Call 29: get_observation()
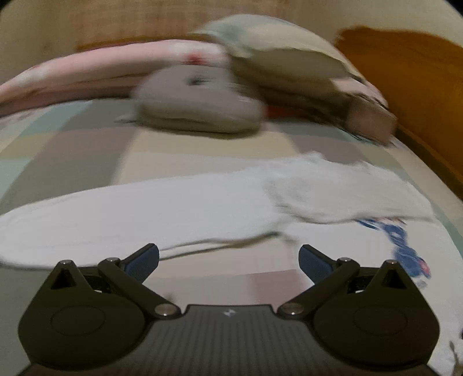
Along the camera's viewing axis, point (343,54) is one hundred fifteen centimetres out.
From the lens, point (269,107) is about sixty-three centimetres away.
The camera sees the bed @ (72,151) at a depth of thirty-five centimetres.
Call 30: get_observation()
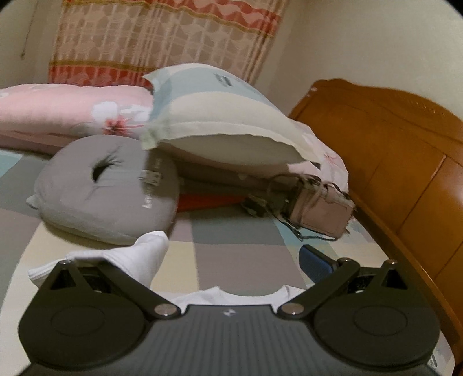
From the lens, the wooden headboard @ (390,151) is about seventy-five centimetres away.
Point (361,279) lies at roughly eight centimetres from the camera.
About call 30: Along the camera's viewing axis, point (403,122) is seventy-one centimetres out.
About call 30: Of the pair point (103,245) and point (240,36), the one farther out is point (240,36).
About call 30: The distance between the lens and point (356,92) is one hundred two centimetres.
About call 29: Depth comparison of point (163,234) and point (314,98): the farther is point (314,98).
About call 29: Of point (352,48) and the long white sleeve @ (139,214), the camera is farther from point (352,48).
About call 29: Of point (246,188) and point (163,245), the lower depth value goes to point (163,245).
